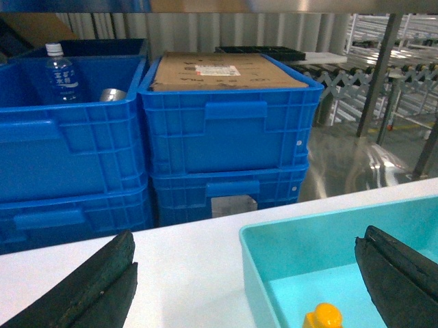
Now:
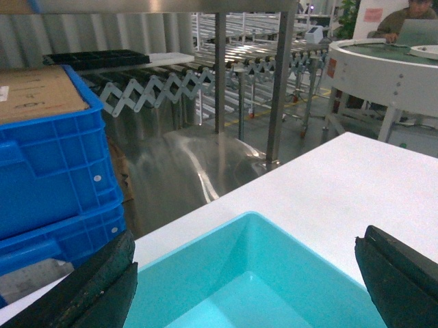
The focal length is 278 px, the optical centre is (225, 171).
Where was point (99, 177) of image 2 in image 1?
[300, 142]
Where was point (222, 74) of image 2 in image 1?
[380, 77]
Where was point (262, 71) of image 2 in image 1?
[422, 80]
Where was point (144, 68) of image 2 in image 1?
[298, 65]
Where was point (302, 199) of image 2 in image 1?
out of view
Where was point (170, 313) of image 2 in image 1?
hidden
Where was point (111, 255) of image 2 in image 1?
on the gripper
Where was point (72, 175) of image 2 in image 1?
[285, 136]
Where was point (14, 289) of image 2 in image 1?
[219, 210]
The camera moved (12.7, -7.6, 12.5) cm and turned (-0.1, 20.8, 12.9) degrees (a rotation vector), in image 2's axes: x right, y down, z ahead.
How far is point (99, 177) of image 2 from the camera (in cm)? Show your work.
In image 1: (300, 142)
Lens distortion: small
Corrected for the turn = (300, 142) rotated by (0.1, -20.8, -12.9) degrees = (190, 138)
Parallax in x = 190 − 99 = 91 px
Pixels from centre = 190 − 225 = -35 px
Depth = (focal length × move right − pixels from centre × move ahead) ÷ parallax = (278 × 12.7 − (-35) × 12.5) ÷ 91 = (3530.6 − (-437.5)) ÷ 91 = 3968.1 ÷ 91 = 43.6 cm
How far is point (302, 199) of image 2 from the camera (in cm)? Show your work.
In image 1: out of view, so can't triangulate
Depth by eye ≈ 56.1 cm
